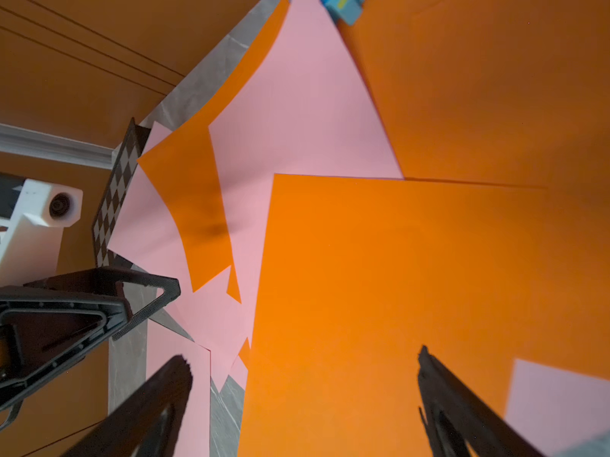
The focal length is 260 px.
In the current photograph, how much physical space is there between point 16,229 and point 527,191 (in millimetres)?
343

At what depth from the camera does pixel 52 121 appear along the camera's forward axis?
21.10 inches

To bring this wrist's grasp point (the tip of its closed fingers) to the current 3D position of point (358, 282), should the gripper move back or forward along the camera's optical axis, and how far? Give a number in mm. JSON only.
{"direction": "forward", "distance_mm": 112}

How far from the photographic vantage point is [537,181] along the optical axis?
5.63 inches

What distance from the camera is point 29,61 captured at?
0.381 metres

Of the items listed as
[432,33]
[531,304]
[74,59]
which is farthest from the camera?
[74,59]

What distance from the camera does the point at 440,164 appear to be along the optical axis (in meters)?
0.173

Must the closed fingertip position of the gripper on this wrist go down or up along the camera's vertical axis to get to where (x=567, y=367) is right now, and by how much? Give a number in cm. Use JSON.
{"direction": "down", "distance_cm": 1.8}

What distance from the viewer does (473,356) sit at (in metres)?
0.159

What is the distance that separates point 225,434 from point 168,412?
0.958 feet

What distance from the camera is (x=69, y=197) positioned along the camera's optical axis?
0.706ft

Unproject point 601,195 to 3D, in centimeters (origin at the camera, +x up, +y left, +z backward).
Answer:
(1.5, -14.7, -12.8)

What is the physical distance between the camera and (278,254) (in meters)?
0.266

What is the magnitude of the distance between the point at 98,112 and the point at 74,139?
0.542 feet

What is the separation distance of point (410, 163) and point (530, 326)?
114 mm

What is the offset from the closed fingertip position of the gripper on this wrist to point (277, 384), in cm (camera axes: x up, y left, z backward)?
(-9.7, 2.7, -16.4)

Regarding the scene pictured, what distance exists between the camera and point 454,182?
0.168 metres

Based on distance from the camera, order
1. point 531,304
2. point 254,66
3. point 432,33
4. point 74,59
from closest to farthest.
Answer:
point 531,304, point 432,33, point 254,66, point 74,59

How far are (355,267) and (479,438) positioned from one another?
0.147 meters

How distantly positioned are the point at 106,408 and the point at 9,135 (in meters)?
0.627

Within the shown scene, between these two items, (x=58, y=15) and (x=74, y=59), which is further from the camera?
(x=74, y=59)

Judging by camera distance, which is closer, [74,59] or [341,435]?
[341,435]

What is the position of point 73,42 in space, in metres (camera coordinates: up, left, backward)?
(0.248, 0.330, -0.355)

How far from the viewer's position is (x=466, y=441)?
7.0 cm

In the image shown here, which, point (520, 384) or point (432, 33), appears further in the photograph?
point (432, 33)

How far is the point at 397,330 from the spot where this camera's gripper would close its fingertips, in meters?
0.116

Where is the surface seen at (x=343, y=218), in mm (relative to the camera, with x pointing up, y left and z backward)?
(9, -33, -219)
